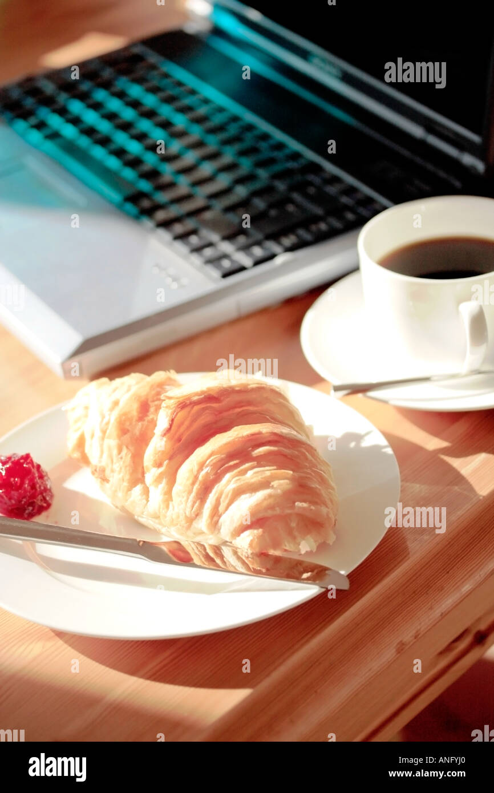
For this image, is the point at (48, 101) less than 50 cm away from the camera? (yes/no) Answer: No.
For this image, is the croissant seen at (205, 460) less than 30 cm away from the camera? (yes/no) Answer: No.
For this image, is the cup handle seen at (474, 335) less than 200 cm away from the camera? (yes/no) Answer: Yes.
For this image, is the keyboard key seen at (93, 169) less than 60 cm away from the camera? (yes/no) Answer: No.
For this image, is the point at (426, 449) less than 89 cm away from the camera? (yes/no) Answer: Yes.
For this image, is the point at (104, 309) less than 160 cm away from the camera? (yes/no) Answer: Yes.
